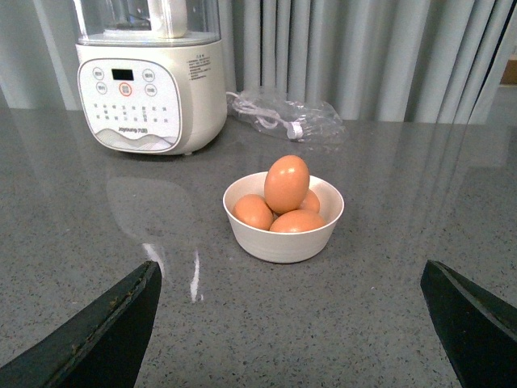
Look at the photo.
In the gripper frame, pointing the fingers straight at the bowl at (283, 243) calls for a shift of 0.5 in to the right and 4.1 in down.
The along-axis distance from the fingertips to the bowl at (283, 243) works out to 5.8 in.
